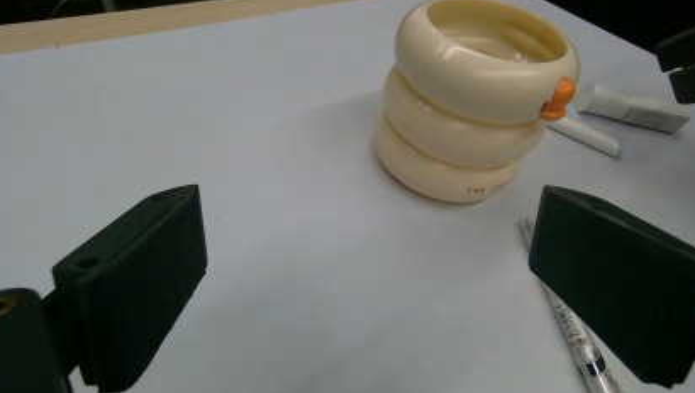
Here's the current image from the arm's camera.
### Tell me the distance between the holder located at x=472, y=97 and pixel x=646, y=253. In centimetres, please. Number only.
12.6

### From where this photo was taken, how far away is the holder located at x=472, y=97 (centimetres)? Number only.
18.1

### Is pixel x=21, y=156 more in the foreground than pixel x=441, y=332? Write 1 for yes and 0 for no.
0

